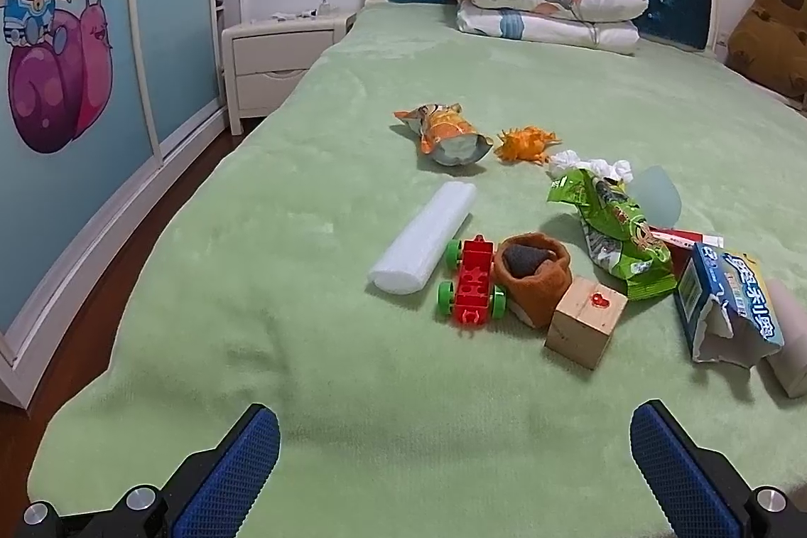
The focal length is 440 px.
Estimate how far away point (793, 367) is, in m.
0.220
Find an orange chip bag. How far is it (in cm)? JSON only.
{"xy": [447, 136], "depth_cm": 40.0}
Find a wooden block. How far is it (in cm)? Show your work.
Pixel: (585, 321)
Edges: (567, 357), (601, 284)
Apparent span = √((601 - 567)² + (357 - 284)²) = 81 px
Physical span ≈ 4.7 cm
Distance from the camera = focal length × physical span / apparent span = 440 × 4.7 / 81 = 25.5 cm
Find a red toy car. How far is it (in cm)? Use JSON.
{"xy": [472, 289], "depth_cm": 26.5}
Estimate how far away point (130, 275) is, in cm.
97.7
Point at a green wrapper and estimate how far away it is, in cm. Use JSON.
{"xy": [621, 232], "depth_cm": 30.2}
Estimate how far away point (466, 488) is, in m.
0.206
